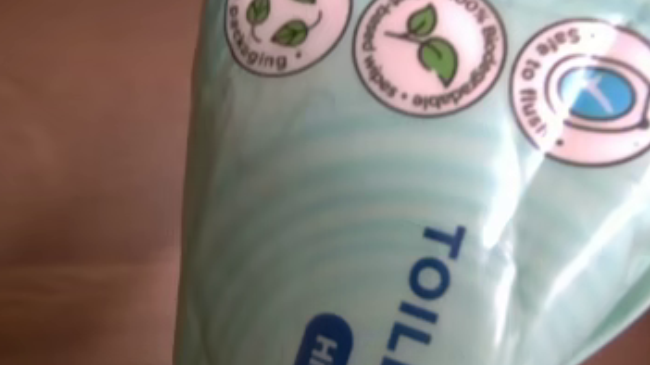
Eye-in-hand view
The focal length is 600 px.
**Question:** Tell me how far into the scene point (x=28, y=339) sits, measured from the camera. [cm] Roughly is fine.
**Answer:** 38 centimeters

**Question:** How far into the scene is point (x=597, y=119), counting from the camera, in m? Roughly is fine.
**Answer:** 0.06 meters

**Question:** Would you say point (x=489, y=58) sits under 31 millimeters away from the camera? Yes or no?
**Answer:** no

